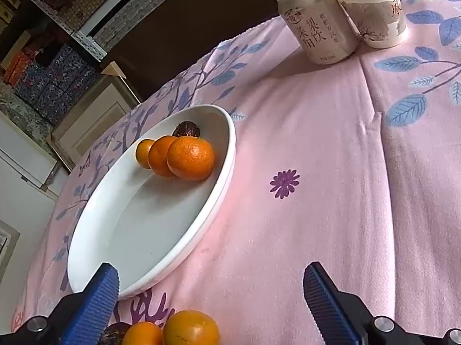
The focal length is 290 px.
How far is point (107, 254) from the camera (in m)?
0.326
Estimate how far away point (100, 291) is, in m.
0.093
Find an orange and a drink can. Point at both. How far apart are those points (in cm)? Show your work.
Orange: pixel (191, 156), depth: about 25.5 cm
Drink can: pixel (309, 8), depth: about 22.2 cm
Offset across the image: about 18.3 cm
Depth offset = 25.5 - 22.2 = 3.3 cm
Straight-line distance = sqrt(offset across the image^2 + depth offset^2) = sqrt(18.3^2 + 3.3^2) = 18.6 cm
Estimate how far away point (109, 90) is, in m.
1.178
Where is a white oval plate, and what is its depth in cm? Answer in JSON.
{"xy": [141, 221], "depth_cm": 31.7}
